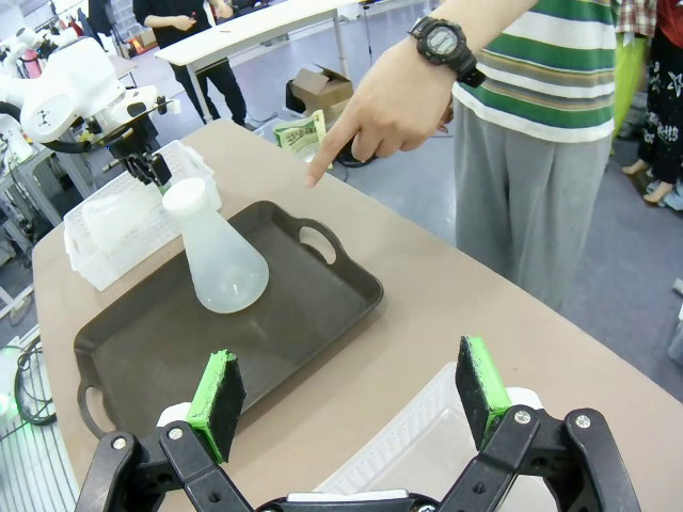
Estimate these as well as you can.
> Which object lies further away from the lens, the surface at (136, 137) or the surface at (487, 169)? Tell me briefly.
The surface at (487, 169), it's more distant.
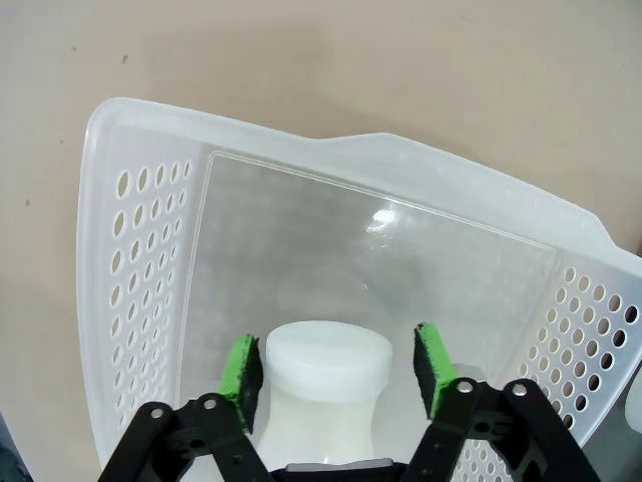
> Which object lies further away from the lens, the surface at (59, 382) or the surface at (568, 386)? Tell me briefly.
The surface at (59, 382), it's more distant.
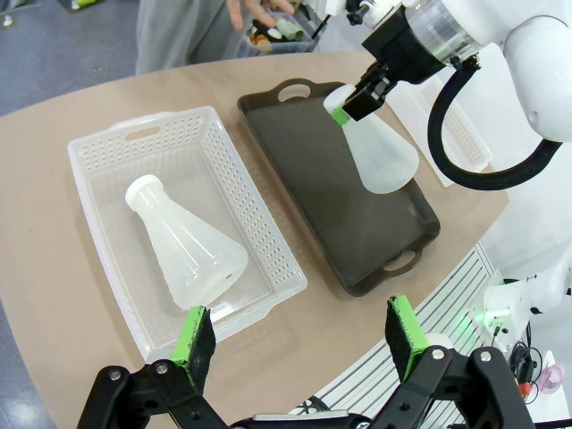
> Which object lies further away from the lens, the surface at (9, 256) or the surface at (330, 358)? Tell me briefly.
The surface at (330, 358), it's more distant.
